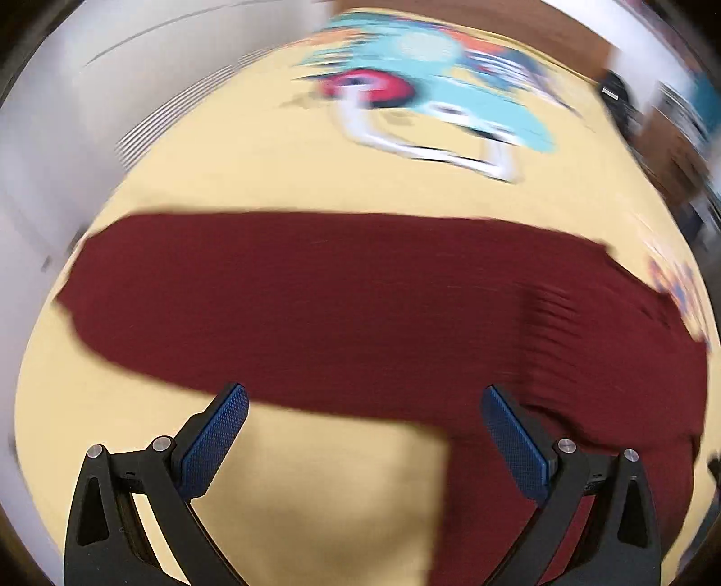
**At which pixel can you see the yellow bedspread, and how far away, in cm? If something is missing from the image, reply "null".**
(280, 162), 24.8 cm

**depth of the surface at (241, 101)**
Around 33.7 cm.

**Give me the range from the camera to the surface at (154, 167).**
Around 26.0 cm.

